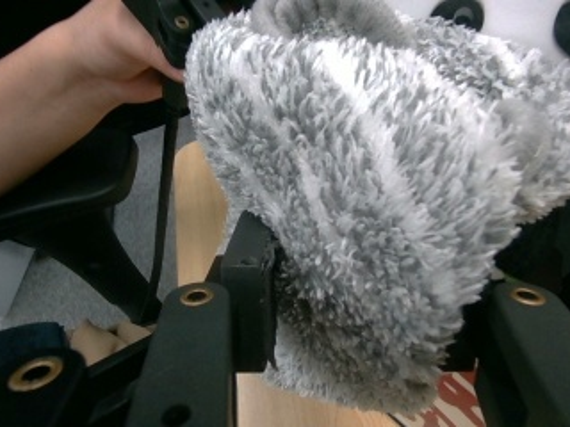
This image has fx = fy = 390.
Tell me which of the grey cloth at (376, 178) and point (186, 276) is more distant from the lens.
point (186, 276)

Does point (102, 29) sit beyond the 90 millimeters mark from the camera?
yes

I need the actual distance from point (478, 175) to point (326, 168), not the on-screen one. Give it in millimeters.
27 millimeters

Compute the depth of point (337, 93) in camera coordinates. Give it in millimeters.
72 millimeters

